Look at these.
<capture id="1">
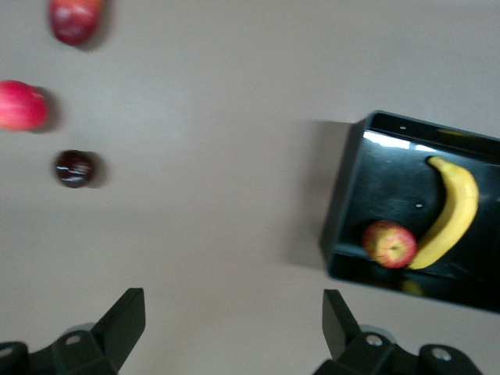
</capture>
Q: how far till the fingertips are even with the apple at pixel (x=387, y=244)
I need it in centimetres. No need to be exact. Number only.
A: 29
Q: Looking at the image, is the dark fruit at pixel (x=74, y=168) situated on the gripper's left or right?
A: left
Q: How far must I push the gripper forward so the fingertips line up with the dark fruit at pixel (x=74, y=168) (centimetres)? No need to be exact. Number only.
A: 30
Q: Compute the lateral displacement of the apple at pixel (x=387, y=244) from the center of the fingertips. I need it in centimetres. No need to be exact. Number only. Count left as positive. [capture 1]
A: -21
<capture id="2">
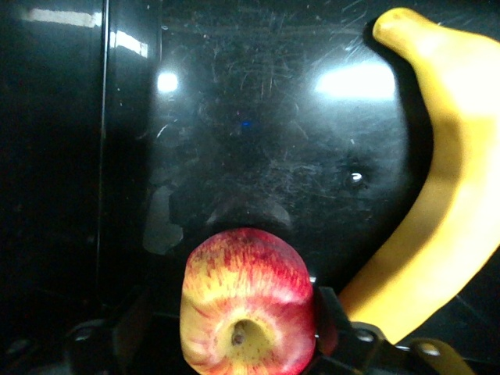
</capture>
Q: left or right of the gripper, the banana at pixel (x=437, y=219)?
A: right
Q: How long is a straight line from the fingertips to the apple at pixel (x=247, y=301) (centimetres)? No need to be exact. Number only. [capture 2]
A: 5
